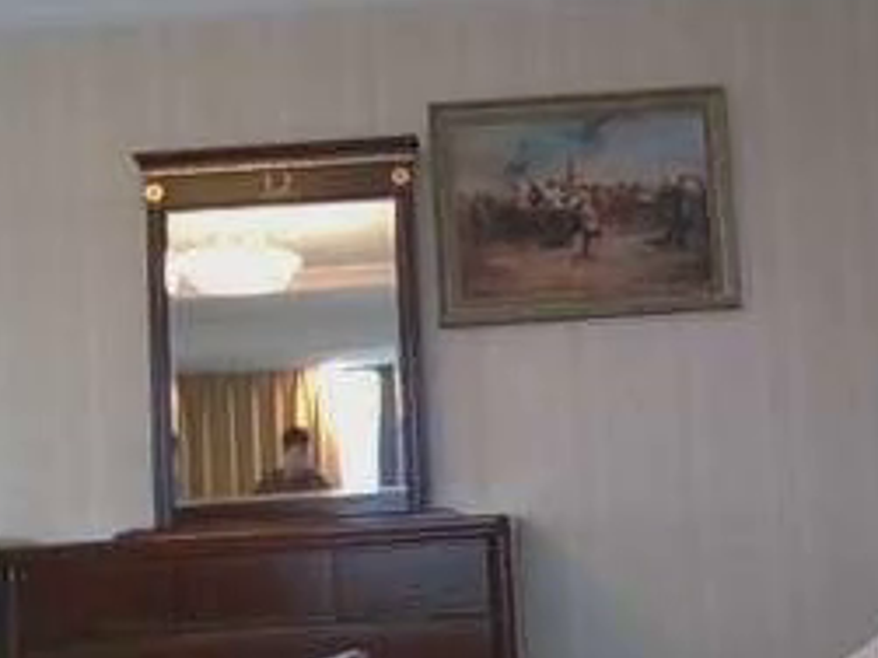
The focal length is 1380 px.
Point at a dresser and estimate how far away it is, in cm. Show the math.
Location: (264, 621)
Edges: (5, 627), (519, 620)
Size in pixels = √((519 − 5)² + (627 − 620)²) = 514 px
True size ≈ 110.8 cm
Depth = focal length × true size / size in pixels = 1380 × 110.8 / 514 = 297.5 cm
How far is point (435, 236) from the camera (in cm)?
346.3
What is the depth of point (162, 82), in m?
3.49
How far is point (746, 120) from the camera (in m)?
3.52
